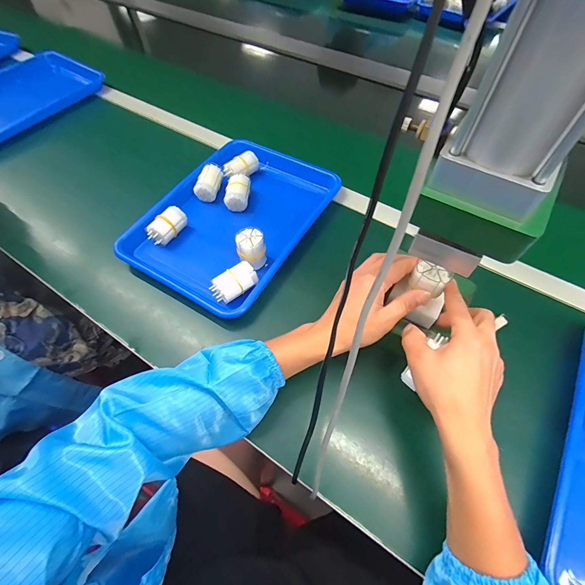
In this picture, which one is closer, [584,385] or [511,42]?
[511,42]

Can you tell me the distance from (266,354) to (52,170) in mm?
817

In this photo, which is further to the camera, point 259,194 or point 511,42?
point 259,194

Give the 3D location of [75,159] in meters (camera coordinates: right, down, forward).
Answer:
(-0.570, -0.350, 0.837)

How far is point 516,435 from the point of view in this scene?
40.7cm

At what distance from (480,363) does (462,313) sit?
0.175ft

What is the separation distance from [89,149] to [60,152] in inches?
3.10

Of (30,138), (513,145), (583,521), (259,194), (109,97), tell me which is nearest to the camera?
(513,145)

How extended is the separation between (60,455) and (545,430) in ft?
1.716

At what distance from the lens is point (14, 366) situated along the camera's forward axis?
2.002ft

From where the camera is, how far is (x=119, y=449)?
273mm

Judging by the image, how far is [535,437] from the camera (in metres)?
0.398

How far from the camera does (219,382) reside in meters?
0.315

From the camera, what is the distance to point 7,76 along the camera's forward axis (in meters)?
0.789

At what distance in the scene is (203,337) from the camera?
0.451m

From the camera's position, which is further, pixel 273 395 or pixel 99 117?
pixel 99 117

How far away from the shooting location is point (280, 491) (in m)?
0.963

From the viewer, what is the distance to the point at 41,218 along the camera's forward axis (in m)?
0.810

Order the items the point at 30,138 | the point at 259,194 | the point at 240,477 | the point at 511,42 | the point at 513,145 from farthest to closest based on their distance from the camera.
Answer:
the point at 30,138 > the point at 259,194 > the point at 240,477 > the point at 513,145 > the point at 511,42

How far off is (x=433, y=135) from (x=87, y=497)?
0.347m

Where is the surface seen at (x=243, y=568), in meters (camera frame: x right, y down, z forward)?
(-0.067, 0.377, 0.435)

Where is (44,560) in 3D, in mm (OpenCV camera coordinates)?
(-167, 180, 214)

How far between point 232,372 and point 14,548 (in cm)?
18.8
